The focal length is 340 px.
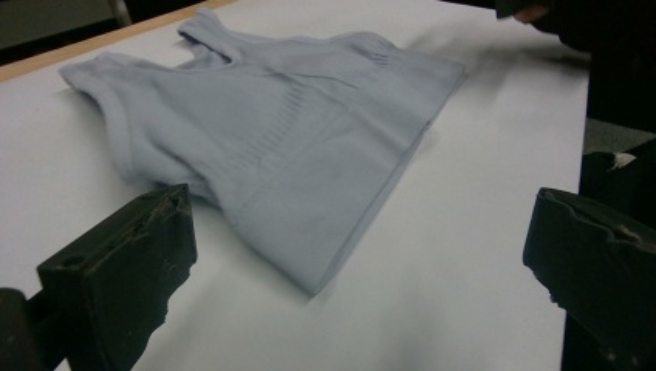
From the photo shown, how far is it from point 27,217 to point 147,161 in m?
0.09

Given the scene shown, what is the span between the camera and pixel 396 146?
0.831ft

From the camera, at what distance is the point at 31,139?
0.27 m

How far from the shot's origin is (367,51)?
1.200ft

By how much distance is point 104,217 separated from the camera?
0.21 meters

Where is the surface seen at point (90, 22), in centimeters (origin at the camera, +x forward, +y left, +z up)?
(144.3, 103.1, 71.0)

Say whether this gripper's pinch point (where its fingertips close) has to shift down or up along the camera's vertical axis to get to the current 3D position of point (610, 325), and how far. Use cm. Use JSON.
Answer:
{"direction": "down", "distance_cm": 2.1}

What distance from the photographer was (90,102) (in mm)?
310

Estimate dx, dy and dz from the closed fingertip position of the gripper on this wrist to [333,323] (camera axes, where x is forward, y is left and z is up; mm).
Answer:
(50, 7, -60)

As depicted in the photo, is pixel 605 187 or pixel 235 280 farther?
pixel 605 187

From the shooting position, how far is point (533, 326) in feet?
0.54

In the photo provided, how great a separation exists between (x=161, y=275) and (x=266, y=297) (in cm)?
10.5

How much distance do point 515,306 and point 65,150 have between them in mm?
325

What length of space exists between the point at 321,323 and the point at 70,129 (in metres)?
0.27

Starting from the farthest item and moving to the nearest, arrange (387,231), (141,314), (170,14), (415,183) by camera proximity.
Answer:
1. (170,14)
2. (415,183)
3. (387,231)
4. (141,314)

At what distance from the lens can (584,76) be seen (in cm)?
35.9

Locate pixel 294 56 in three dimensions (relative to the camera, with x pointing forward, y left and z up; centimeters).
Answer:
(34.8, 3.5, 13.4)

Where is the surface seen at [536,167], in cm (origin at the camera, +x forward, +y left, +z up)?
(25.0, -15.5, 1.4)

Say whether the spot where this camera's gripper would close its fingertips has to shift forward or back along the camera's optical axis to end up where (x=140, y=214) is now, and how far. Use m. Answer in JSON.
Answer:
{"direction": "back", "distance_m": 0.041}

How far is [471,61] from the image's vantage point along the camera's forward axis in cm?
38.4

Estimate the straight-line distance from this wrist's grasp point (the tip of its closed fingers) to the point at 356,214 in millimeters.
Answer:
97

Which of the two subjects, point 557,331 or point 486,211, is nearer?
point 557,331

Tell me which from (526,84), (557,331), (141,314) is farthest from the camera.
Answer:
(526,84)

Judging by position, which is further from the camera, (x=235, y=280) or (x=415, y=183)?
(x=415, y=183)

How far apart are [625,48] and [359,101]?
31.8cm

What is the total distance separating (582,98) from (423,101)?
0.544ft

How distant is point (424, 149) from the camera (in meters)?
0.26
